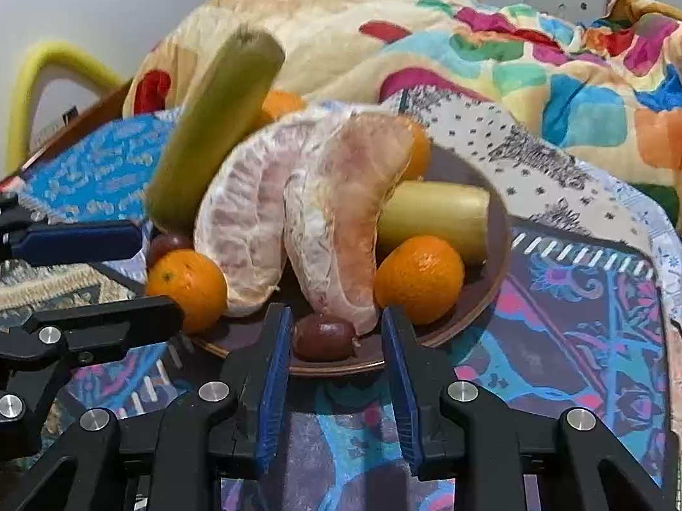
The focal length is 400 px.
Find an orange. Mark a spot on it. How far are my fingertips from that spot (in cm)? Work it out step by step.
Where the fingertips would meet: pixel (336, 331), depth ≈ 12.9 cm
Orange: pixel (421, 278), depth ≈ 14.7 cm
Forward = object depth − fingertip depth = 14.7 − 12.9 = 1.8 cm
Right of the fingertips ≈ 3.2 cm
Down from the fingertips ≈ -1.5 cm
Distance = √(forward² + right² + down²) = √(1.8² + 3.2² + (-1.5)²) = 4.0 cm
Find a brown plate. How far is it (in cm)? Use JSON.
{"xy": [232, 333], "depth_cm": 16.0}
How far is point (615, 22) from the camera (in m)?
0.739
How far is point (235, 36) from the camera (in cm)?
17.4
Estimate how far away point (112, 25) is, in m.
1.193
